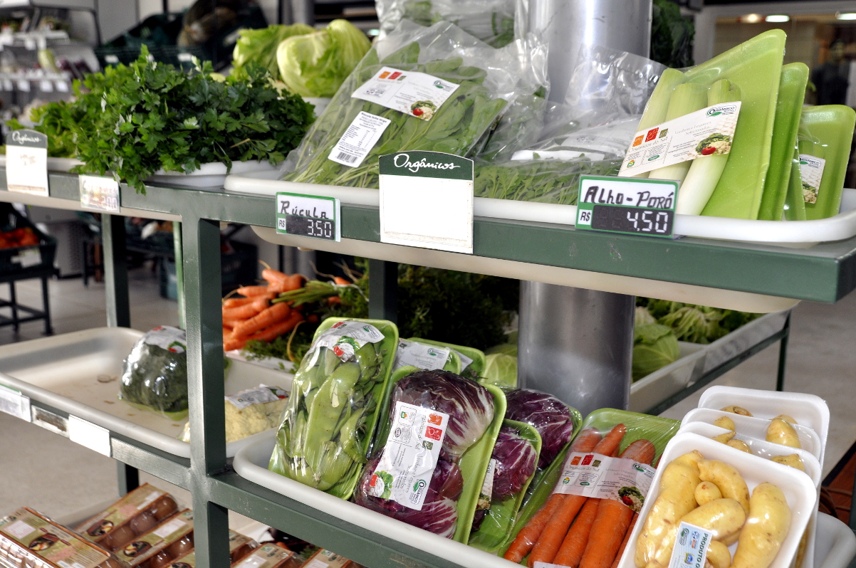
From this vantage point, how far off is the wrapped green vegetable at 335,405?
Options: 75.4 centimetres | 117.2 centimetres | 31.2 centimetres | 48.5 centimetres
117.2 centimetres
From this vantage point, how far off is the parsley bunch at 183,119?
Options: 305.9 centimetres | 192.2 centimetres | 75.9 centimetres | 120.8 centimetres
120.8 centimetres
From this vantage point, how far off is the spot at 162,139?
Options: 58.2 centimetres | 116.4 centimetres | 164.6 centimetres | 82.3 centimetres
116.4 centimetres
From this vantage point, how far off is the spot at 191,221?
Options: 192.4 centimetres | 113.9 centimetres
113.9 centimetres
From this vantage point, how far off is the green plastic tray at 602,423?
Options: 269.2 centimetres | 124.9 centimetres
124.9 centimetres
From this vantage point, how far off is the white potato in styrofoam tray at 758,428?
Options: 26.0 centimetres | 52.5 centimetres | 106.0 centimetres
106.0 centimetres
